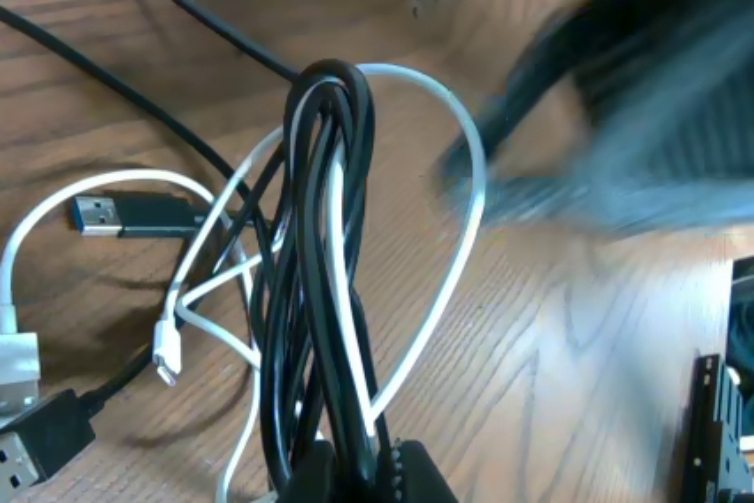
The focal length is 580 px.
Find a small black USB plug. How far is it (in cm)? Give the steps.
Pixel: (43, 438)
Edges: (10, 424), (47, 478)
Span in the image = sqrt((47 - 10)^2 + (478 - 424)^2) = 65 px
Physical span ≈ 1.7 cm
Depth = focal length * physical span / span in the image = 580 * 1.7 / 65 = 15.2 cm
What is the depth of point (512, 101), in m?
0.163
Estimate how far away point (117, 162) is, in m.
0.203
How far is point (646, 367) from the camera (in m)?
0.500
